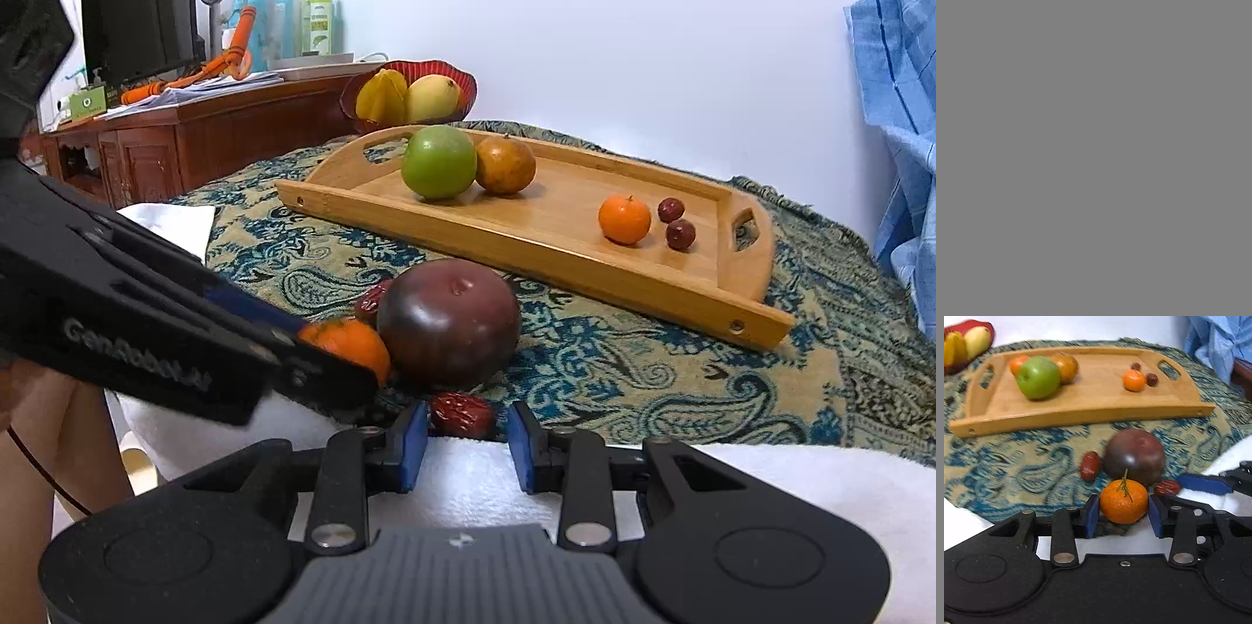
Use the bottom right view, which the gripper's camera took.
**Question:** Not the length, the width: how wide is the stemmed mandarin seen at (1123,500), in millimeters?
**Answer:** 35 millimeters

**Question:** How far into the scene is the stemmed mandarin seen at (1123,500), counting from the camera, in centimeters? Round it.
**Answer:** 14 centimeters

